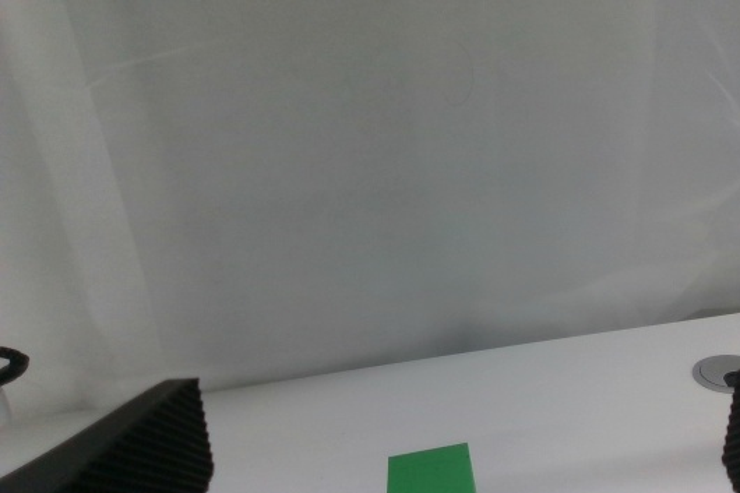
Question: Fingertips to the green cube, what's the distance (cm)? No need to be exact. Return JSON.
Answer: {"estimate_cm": 28}

